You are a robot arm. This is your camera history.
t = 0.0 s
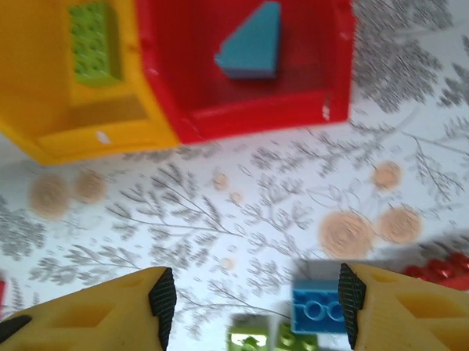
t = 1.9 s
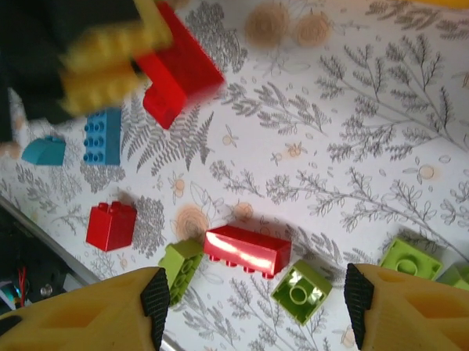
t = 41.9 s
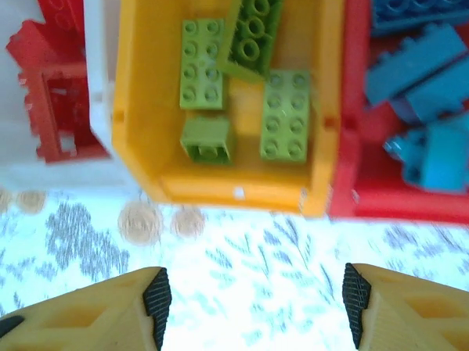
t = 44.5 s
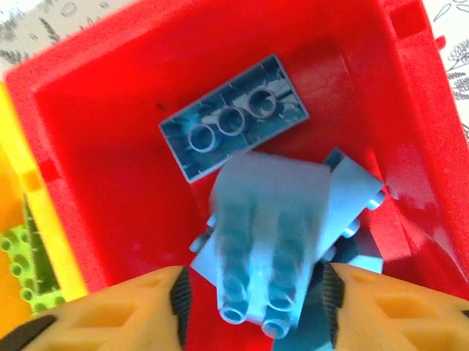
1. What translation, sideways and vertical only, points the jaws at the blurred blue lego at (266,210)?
right by 4 millimetres, then up by 14 millimetres
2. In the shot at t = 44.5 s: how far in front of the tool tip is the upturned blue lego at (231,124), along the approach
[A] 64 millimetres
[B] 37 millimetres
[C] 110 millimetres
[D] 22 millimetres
A
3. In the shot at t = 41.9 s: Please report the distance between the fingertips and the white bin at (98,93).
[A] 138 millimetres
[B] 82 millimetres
A
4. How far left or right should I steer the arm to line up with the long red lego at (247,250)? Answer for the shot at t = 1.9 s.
left by 4 millimetres
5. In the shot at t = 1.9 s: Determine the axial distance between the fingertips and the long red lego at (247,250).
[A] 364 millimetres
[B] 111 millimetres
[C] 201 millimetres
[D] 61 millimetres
B
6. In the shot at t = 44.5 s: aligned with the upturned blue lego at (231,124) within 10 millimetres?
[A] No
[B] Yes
A
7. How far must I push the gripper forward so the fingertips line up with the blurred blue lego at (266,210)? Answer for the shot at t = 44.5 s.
17 millimetres
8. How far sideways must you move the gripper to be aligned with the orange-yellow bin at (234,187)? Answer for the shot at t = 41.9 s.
left by 12 millimetres
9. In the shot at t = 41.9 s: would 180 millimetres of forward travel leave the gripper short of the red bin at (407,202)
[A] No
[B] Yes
A
